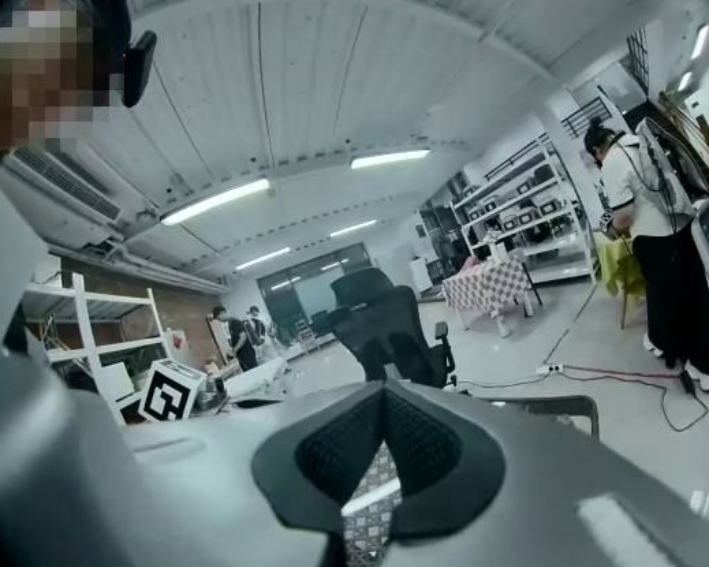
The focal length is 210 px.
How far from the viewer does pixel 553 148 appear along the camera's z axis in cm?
174.2

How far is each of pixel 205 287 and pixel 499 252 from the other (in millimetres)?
5387

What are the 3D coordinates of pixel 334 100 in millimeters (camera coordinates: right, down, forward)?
(-260, -1782, 1628)

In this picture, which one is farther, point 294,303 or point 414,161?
point 294,303

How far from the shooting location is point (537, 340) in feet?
4.679

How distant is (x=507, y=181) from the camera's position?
2.586m

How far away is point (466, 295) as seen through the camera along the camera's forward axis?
219.1 cm

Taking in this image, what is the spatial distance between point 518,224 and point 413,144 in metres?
2.116

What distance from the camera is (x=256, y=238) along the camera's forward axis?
4.026 metres

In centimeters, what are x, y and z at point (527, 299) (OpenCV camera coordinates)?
(200.2, 20.4, 189.0)

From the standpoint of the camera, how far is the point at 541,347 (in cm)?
131.6

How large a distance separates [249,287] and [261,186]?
357.4cm

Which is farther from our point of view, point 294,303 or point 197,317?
point 294,303

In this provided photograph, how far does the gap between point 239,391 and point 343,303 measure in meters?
1.035

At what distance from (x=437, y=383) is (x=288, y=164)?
2738 millimetres

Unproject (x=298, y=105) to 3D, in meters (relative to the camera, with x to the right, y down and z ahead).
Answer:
(-0.580, -1.649, 1.568)

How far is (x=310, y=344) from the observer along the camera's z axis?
5.018 m

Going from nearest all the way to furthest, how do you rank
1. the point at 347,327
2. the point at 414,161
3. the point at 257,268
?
the point at 347,327 < the point at 414,161 < the point at 257,268

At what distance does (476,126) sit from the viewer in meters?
2.588

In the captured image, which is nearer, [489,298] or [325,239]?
[489,298]

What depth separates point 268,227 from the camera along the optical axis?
384.5 centimetres

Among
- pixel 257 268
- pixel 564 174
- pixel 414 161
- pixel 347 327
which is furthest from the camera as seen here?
pixel 257 268

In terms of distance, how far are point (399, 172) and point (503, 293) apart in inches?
115.50
